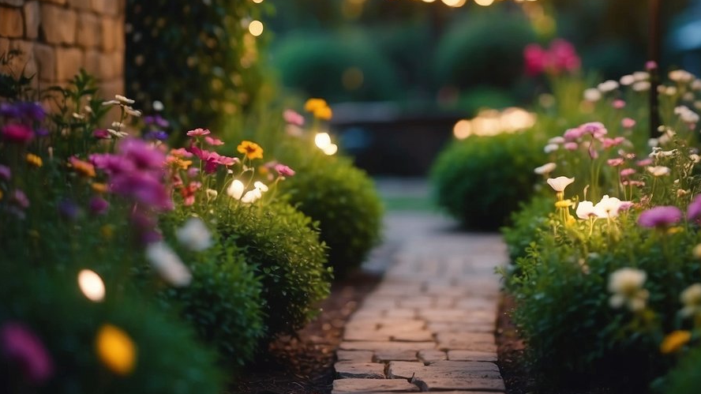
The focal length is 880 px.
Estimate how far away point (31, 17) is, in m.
4.453
